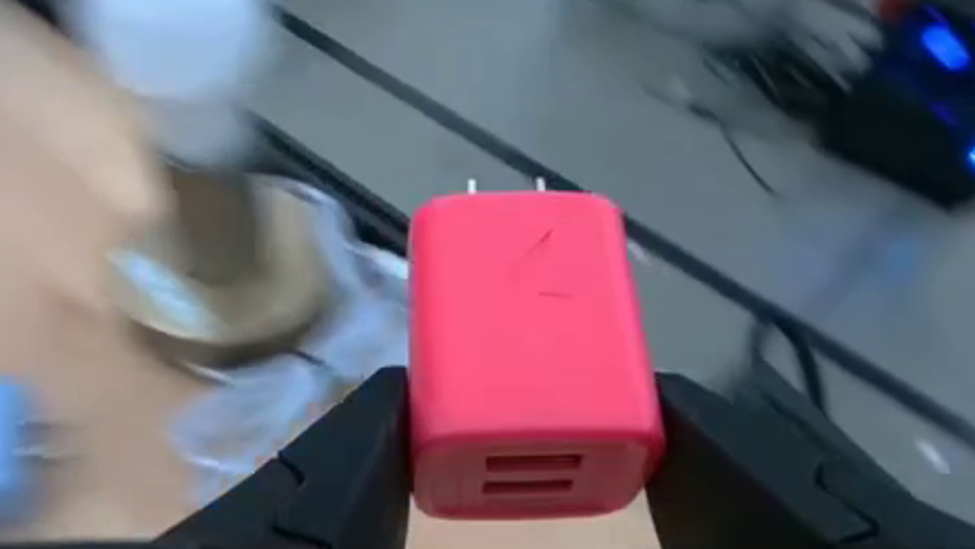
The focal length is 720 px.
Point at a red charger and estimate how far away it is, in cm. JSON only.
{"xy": [535, 415], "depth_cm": 8.3}
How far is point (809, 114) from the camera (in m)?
2.13
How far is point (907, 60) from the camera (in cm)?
186.6
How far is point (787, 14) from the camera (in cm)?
247.2
